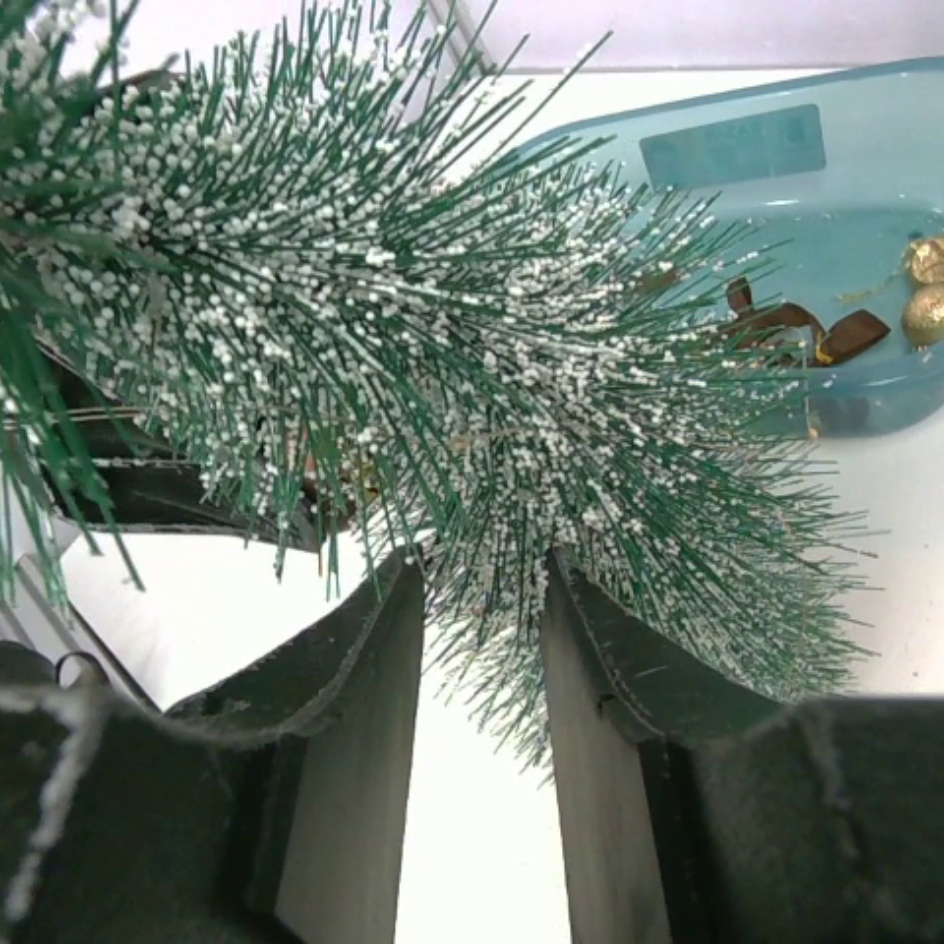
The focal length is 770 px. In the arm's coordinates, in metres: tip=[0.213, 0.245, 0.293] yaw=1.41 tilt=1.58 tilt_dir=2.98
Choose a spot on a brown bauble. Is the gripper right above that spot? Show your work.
Brown bauble: pixel (937, 309)
Where the gripper would land: (477, 565)
Offset right in the image ≈ 0.161 m
Offset up in the image ≈ 0.257 m
Image right, in the arm's axes = (cos(yaw), sin(yaw)) = (cos(1.41), sin(1.41)) = (0.160, 0.987)
Image up, in the arm's axes = (-sin(yaw), cos(yaw)) = (-0.987, 0.160)
Move = offset right × image right + offset up × image up = 0.161 × (0.160, 0.987) + 0.257 × (-0.987, 0.160) = (-0.228, 0.200) m
New position = tip + move = (0.213, 0.245) + (-0.228, 0.200) = (-0.015, 0.445) m
Length of the move = √((-0.228)² + 0.200²) = 0.303 m
Lined up (within 0.02 m)? 0.303 ≥ 0.02, so no
